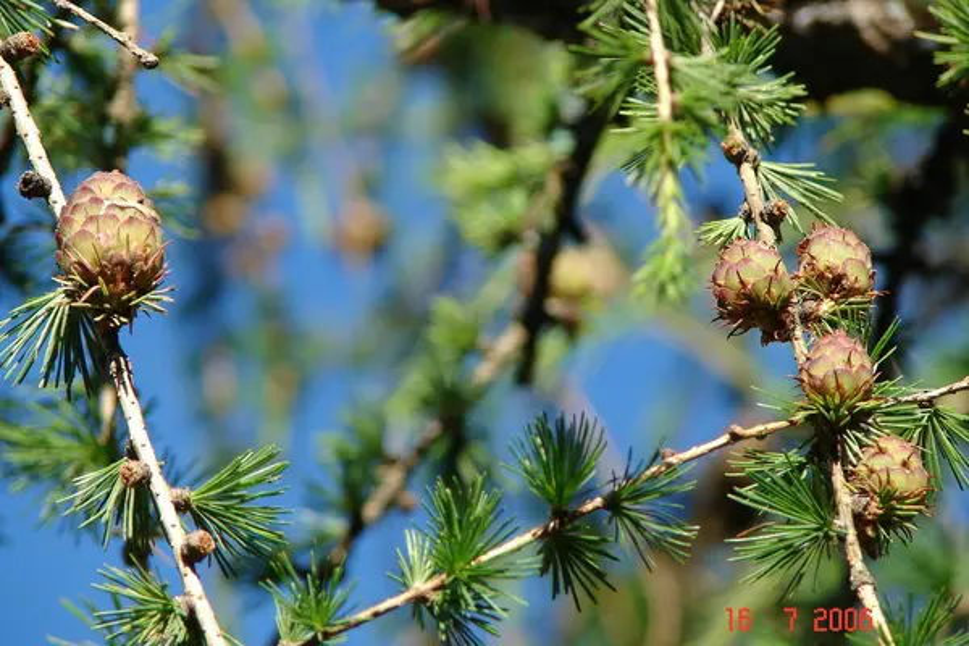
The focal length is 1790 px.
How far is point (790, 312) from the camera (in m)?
0.373
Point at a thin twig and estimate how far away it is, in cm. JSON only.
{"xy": [800, 356], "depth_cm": 36.8}
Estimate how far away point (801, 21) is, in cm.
52.7
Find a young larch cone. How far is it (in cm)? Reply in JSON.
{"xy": [110, 243], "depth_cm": 36.8}
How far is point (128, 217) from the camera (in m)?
0.372
